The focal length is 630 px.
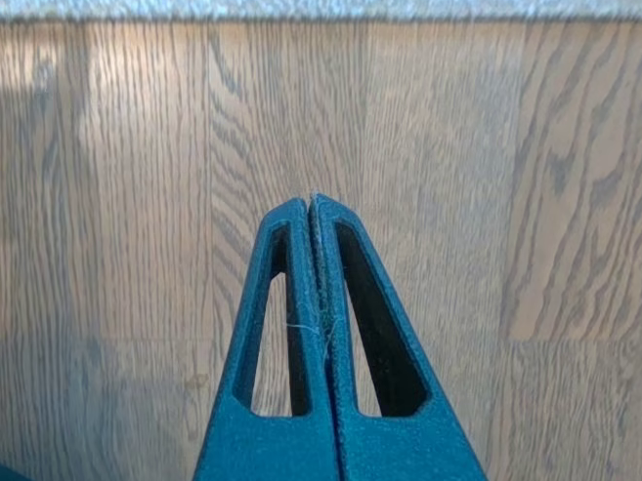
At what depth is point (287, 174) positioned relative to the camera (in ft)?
1.721

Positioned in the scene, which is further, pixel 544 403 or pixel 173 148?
pixel 544 403

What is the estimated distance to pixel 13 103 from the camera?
49.4cm

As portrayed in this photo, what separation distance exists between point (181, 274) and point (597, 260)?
356mm

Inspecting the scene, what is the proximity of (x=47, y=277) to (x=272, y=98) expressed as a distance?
0.248 m

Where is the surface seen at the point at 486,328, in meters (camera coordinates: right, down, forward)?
(0.142, 0.077, 0.565)

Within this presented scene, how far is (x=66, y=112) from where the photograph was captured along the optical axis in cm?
50.0

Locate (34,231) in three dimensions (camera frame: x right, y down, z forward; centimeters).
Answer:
(-24.6, -0.7, 51.9)

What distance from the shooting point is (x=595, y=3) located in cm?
51.0

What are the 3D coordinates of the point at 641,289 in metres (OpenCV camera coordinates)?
(0.274, 0.042, 0.572)

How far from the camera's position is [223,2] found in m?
0.485

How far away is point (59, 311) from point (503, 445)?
418 mm

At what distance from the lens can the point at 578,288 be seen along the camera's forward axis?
56.5 cm

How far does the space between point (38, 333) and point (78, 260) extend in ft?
0.259

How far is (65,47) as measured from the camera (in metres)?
0.489

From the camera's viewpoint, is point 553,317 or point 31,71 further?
point 553,317

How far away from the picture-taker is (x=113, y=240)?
1.725ft

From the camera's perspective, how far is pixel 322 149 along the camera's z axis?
522 millimetres

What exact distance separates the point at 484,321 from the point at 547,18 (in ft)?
0.828

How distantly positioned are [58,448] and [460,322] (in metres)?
0.384
